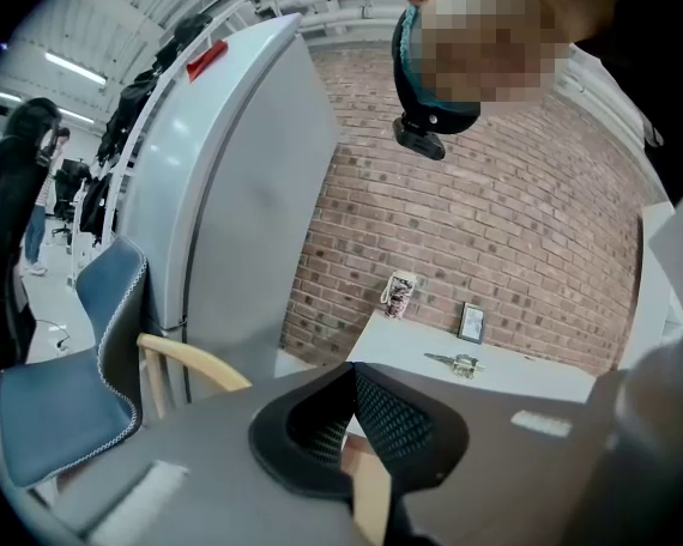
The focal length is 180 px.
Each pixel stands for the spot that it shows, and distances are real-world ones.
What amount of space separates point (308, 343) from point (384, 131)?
1.088 m

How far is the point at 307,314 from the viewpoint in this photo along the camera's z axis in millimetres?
841

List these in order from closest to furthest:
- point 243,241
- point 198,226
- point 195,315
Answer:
point 198,226 → point 195,315 → point 243,241

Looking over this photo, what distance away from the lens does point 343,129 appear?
778 millimetres

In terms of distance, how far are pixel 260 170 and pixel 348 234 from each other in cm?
44.8

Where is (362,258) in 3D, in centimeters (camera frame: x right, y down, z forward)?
(8.9, -6.4, 76.6)

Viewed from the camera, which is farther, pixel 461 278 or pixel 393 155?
pixel 393 155

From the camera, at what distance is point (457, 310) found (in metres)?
0.662

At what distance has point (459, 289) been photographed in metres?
0.660

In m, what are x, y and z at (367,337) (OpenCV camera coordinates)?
(0.064, 0.160, 0.434)

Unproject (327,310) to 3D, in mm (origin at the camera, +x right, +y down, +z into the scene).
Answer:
(-63, 172, 813)

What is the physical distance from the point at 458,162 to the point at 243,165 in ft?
2.710

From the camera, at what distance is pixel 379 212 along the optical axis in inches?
29.27

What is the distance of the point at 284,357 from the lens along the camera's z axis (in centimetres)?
85.7

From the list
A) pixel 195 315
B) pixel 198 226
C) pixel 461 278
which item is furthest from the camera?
pixel 461 278

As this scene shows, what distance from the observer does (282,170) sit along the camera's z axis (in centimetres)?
48.5

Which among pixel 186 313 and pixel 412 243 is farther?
pixel 412 243

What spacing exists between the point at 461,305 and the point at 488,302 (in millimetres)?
121

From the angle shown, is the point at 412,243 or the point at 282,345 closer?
the point at 412,243

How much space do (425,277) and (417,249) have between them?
11.9 cm

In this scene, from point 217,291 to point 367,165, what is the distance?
765mm

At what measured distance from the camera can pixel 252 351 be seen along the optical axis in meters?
0.607

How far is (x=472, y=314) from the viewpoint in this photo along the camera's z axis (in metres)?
0.625
